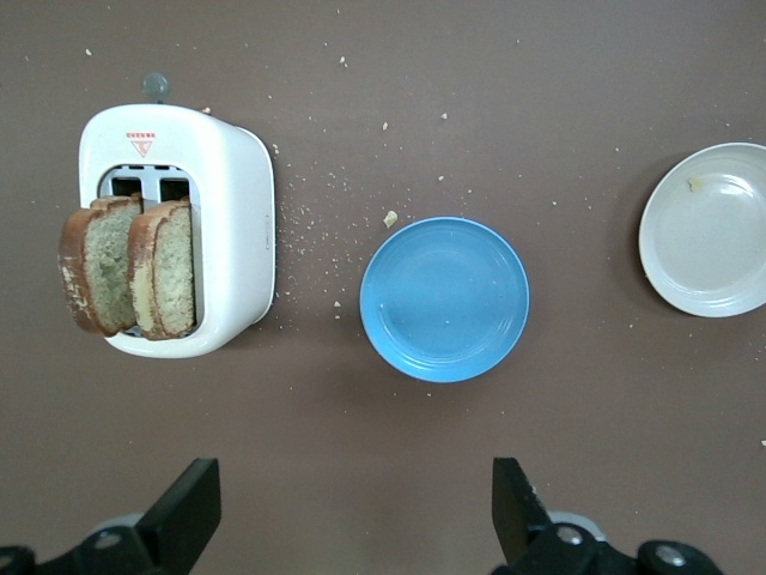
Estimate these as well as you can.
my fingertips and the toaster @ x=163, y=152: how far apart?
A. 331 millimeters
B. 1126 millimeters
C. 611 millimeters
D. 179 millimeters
A. 331 millimeters
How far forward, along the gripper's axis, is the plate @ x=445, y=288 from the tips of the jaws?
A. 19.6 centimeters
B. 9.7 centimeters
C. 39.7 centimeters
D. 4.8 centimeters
C. 39.7 centimeters
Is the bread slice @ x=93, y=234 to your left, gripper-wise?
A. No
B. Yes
B. Yes
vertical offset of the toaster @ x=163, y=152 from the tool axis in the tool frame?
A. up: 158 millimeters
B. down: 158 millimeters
A. up: 158 millimeters
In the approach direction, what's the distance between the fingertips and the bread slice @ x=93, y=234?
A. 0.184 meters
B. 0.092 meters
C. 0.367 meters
A. 0.184 meters
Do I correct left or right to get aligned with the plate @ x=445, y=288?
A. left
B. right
B. right
